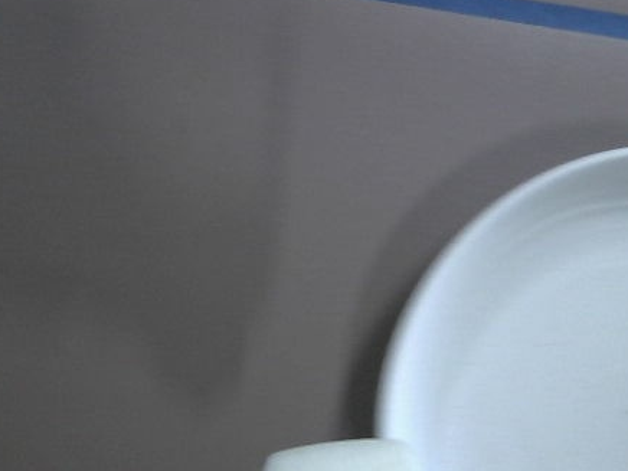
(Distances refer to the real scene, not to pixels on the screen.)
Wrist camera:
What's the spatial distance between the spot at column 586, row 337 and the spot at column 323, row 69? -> Around 15.0 cm.
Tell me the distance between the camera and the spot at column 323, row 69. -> Around 27.3 cm.
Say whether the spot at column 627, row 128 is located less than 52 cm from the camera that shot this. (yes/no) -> Yes.
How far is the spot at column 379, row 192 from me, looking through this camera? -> Around 27.1 cm.
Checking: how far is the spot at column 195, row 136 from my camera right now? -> Around 26.9 cm.
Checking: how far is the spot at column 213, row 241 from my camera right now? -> Around 26.6 cm.
